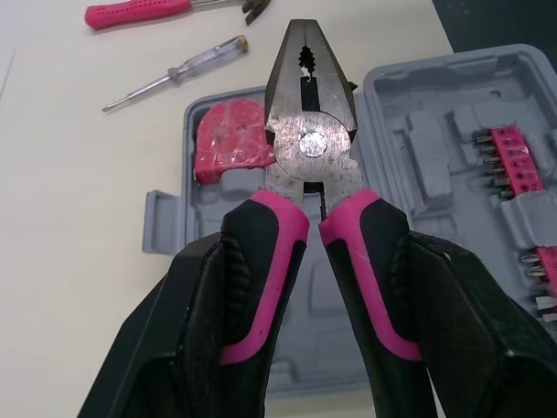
Depth-wise, the spot at (421,287) or the pliers seen at (309,143): which comes first?
1: the spot at (421,287)
2: the pliers seen at (309,143)
Answer: 1
From where the camera stands, is the spot at (338,82) or the spot at (351,234) closer?
1: the spot at (338,82)
2: the spot at (351,234)
Answer: 2
Of the spot at (545,209) and the spot at (413,118), which has the smaller depth?
1: the spot at (413,118)
2: the spot at (545,209)
Answer: 2
What's the range from the camera to the spot at (302,246)?
1: 145 millimetres
2: 91 millimetres
3: 57 millimetres
Answer: 2
Need depth of the spot at (302,363) from the camera.
1: 355 millimetres
2: 191 millimetres
3: 103 millimetres
Answer: 2
Find the distance between the spot at (338,82) and the pliers seen at (309,143). [millimetres]
Answer: 21 millimetres
